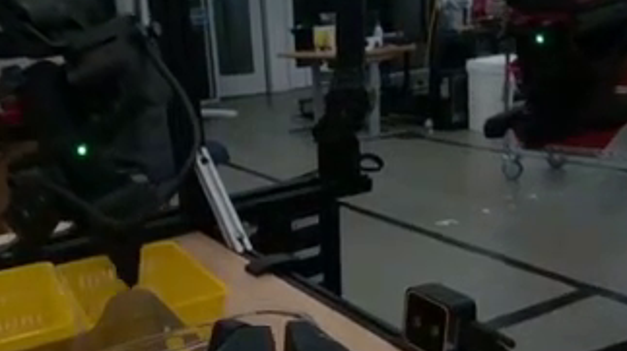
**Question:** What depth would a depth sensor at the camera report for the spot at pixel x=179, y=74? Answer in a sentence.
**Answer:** Seen from the camera, the spot at pixel x=179, y=74 lies at a depth of 783 mm.

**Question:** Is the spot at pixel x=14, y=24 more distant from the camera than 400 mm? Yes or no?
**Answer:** Yes.

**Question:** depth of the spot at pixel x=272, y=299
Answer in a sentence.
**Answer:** The z-distance from the camera to the spot at pixel x=272, y=299 is 611 mm.

